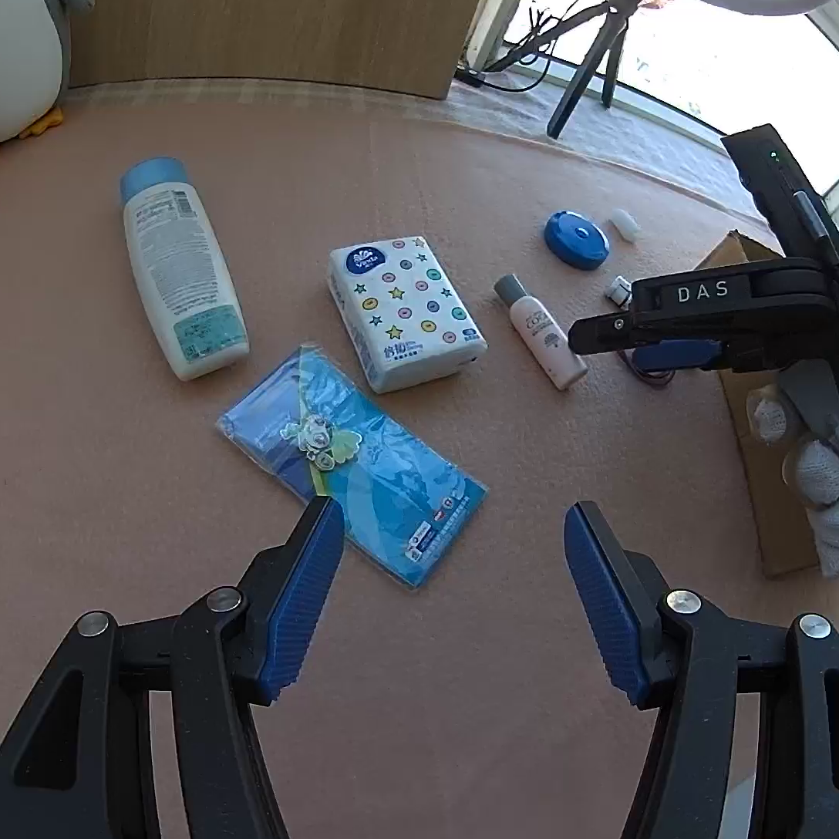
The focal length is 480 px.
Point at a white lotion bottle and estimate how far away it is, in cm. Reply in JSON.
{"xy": [535, 326], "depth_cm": 26.4}
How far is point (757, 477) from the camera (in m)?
0.271
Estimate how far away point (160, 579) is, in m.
0.150
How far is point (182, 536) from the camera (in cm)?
16.2
